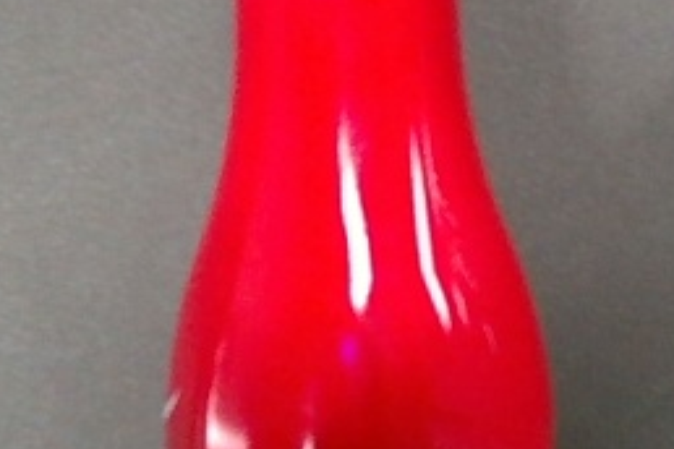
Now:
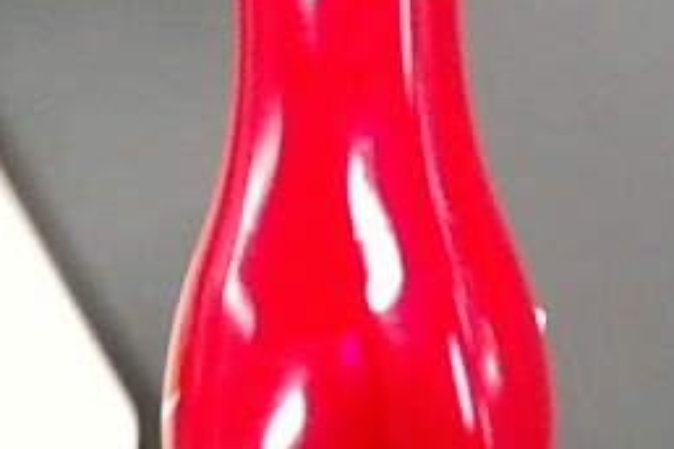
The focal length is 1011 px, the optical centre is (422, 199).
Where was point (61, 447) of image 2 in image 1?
out of view
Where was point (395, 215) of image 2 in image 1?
moved
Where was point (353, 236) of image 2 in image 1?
moved
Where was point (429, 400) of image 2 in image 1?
moved
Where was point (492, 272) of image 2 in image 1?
moved
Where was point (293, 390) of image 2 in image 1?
moved
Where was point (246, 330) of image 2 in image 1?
moved
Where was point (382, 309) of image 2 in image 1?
moved
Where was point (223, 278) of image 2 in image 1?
moved
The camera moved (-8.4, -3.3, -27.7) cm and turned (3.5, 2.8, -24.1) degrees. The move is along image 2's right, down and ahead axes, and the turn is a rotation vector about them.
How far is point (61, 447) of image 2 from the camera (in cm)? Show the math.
In image 1: out of view, so can't triangulate
Depth ≈ 43.0 cm
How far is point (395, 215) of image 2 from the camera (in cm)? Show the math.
In image 1: it moved, so can't triangulate
Depth ≈ 10.5 cm
